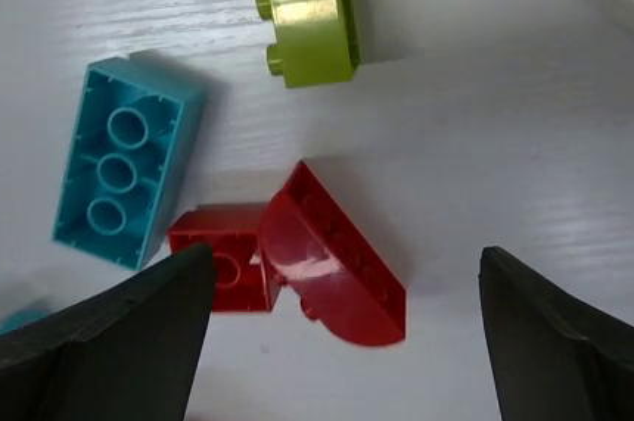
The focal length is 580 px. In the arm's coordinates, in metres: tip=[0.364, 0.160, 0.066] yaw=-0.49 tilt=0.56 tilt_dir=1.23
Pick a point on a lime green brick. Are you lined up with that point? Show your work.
Lime green brick: pixel (305, 0)
Spot straight below the gripper: (366, 189)
Error right in the picture ≈ -0.013 m
Error up in the picture ≈ 0.063 m
Picture right, in the arm's axes = (cos(yaw), sin(yaw)) = (cos(-0.49), sin(-0.49)) = (0.882, -0.471)
Picture up, in the arm's axes = (-sin(yaw), cos(yaw)) = (0.471, 0.882)
Move = error right × picture right + error up × picture up = -0.013 × (0.882, -0.471) + 0.063 × (0.471, 0.882) = (0.018, 0.062) m
Target = tip + move = (0.364, 0.160) + (0.018, 0.062) = (0.382, 0.222) m
Length of the move = √(0.018² + 0.062²) = 0.065 m
Lined up (within 0.02 m)? 0.065 ≥ 0.02, so no
